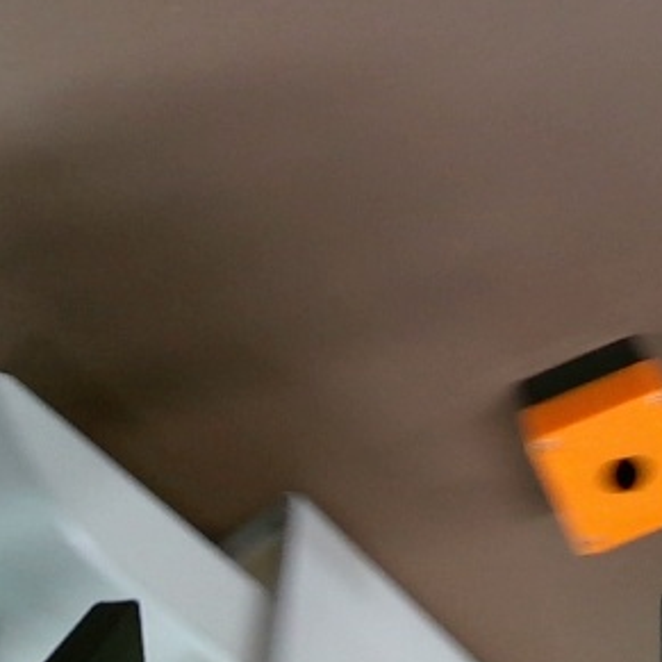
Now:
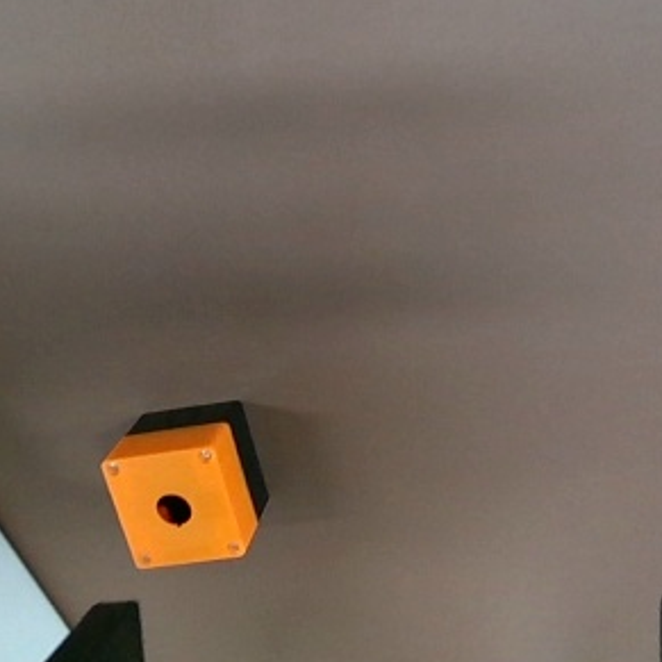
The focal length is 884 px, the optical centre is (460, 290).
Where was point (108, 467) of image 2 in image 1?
[537, 447]
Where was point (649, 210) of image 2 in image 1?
out of view
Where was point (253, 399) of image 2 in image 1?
[654, 327]
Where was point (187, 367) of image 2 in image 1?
[572, 310]
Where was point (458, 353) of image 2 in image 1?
out of view
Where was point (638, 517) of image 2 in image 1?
out of view
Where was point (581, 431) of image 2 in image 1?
out of view
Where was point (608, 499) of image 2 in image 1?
out of view
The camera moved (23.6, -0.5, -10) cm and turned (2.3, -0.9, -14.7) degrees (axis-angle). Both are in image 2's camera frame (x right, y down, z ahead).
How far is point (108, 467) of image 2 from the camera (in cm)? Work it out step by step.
Same point in image 1: (537, 447)
Lens distortion: small
Without the rotation = (537, 447) rotated by (-2.3, 0.9, 14.7) degrees = (504, 500)
Shift in x = 504 - 108 = 396 px
Pixels from centre = 504 - 460 = 44 px
Depth = (focal length * move right - pixels from centre * move ahead) / shift = (884 * 23.6 - 44 * (-10)) / 396 = (20862.4 - (-440)) / 396 = 21302.4 / 396 = 53.8 cm
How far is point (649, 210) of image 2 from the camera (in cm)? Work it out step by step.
Same point in image 1: out of view, so can't triangulate
Depth ≈ 51.9 cm
